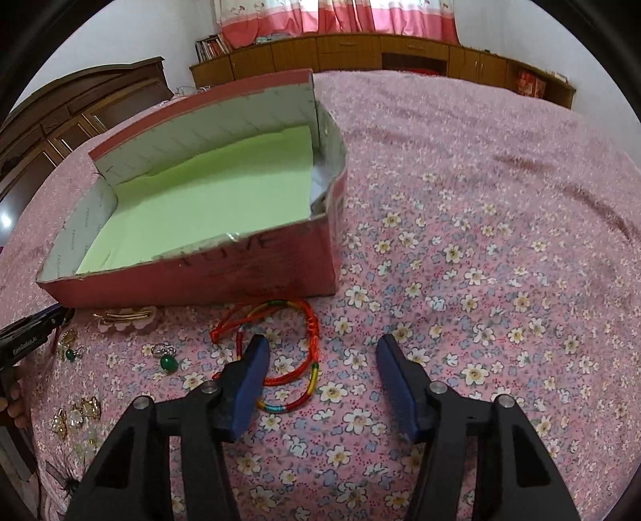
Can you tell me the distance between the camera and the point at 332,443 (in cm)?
8.1

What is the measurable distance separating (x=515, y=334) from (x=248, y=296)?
5.41 inches

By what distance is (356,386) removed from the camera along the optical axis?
0.308 feet

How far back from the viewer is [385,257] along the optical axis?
0.130 metres

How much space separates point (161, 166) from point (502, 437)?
0.331 meters

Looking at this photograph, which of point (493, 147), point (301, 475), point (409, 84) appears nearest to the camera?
point (301, 475)

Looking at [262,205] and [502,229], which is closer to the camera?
[502,229]

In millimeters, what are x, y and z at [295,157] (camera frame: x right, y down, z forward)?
(-23, -108, 201)

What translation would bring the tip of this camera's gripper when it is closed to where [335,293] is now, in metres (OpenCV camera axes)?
(0.006, -0.029, -0.006)

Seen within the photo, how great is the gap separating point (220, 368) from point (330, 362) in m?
0.052

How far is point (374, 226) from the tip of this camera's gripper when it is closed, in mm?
76

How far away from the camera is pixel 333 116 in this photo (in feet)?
0.885

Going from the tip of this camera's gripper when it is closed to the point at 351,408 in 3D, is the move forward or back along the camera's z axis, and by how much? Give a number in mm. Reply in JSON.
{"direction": "back", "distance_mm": 41}

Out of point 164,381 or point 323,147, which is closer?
point 164,381

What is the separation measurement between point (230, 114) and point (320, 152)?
0.302ft

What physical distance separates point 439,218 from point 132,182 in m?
0.323

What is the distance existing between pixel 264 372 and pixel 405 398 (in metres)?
0.060

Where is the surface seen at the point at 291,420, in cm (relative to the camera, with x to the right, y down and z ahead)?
(-1.2, 5.8, 8.8)

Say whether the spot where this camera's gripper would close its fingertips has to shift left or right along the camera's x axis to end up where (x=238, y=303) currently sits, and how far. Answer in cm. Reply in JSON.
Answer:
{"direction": "left", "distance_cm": 4.5}

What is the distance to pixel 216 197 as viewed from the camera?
0.189 meters

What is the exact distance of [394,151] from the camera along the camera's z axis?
0.645 ft

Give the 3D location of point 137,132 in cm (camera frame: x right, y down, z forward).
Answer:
(-19.1, -15.3, 16.8)

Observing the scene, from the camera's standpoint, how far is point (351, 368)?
0.326ft

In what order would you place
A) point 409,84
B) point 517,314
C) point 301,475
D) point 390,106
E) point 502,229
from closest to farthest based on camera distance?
point 301,475 < point 517,314 < point 502,229 < point 390,106 < point 409,84

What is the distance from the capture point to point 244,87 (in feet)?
0.501

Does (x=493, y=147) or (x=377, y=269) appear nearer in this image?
(x=377, y=269)

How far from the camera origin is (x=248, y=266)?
0.103 m
